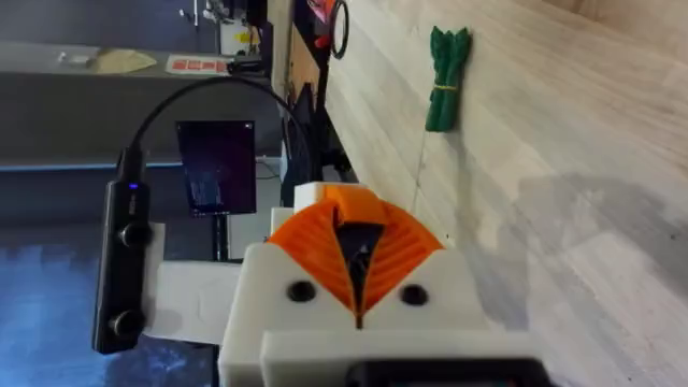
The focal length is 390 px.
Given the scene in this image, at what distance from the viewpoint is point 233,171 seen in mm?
1980

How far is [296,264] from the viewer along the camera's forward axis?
15.7 cm

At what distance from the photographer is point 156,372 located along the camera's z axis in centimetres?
237.5

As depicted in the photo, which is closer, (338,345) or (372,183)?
(338,345)

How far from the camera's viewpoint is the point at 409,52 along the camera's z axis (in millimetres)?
488

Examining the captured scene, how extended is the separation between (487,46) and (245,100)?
8.804 ft

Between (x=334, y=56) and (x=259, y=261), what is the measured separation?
71.1 centimetres

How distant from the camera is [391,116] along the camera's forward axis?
54.5cm

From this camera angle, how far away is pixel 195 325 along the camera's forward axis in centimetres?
28.1

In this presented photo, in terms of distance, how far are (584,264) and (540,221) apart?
0.045m

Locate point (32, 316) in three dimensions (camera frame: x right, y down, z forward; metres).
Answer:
(-1.827, 0.746, 2.272)

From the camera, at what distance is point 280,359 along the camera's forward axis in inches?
4.27

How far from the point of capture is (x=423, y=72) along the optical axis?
17.95 inches

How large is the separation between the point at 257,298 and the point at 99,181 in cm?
294.4

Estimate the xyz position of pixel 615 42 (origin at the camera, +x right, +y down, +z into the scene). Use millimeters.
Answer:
(157, -86, 231)

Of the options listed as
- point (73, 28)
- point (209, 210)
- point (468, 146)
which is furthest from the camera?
point (73, 28)

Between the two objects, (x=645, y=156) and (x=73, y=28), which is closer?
(x=645, y=156)

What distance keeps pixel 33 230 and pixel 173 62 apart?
153.1 cm

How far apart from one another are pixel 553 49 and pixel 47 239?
2949 millimetres

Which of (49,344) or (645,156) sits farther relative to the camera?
(49,344)

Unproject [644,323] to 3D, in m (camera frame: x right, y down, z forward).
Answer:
(0.166, 0.076, 0.220)

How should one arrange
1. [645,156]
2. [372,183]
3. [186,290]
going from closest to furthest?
1. [645,156]
2. [186,290]
3. [372,183]

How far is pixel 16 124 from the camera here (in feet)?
8.309
